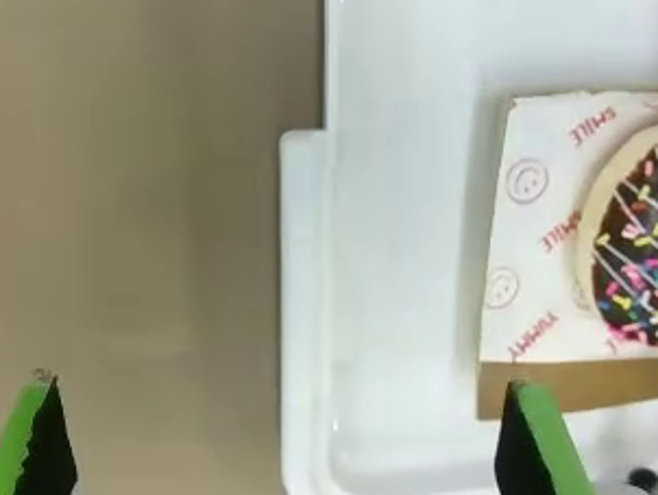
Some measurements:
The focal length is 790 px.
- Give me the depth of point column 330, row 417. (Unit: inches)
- 12.7 in from the camera.
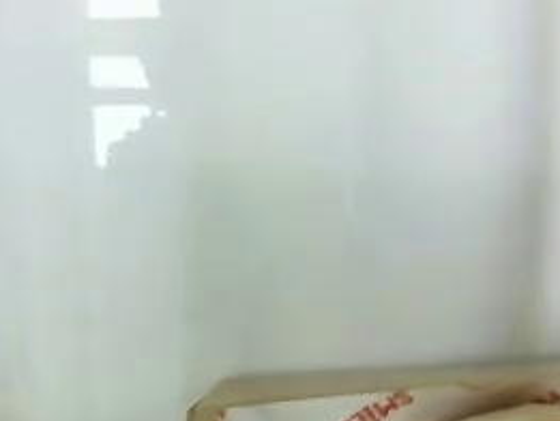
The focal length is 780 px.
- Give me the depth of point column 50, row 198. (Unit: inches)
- 7.0 in from the camera.
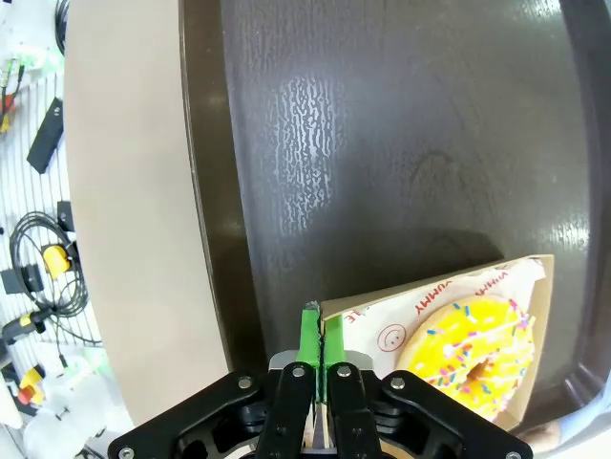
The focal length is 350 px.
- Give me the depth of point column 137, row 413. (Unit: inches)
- 18.8 in from the camera.
